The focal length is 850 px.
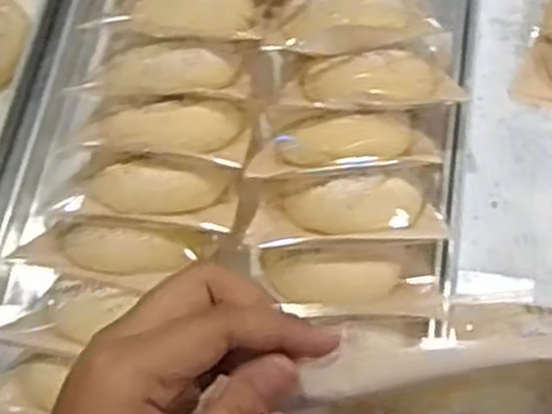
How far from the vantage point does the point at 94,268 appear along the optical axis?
594 millimetres

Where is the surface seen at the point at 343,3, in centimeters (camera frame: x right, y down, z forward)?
(5.1, -15.4, 63.5)

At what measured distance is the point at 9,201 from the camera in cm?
67.3

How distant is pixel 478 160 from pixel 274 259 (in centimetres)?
18.3

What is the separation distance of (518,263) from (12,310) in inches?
14.90

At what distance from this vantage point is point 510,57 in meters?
0.690

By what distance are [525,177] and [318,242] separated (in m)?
0.183

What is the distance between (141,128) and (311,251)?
0.518ft

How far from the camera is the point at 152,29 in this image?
0.658m

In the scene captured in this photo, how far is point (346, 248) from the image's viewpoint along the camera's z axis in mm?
579

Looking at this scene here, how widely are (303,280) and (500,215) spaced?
16.3cm

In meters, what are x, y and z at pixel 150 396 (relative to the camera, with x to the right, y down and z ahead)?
(-0.039, 0.059, 0.276)

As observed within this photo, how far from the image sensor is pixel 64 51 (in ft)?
2.332

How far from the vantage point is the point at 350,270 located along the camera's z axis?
22.93 inches

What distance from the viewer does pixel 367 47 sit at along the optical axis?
0.634m

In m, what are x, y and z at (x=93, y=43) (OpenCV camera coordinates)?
(-0.154, -0.139, 0.729)

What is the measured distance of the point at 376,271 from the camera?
587 mm
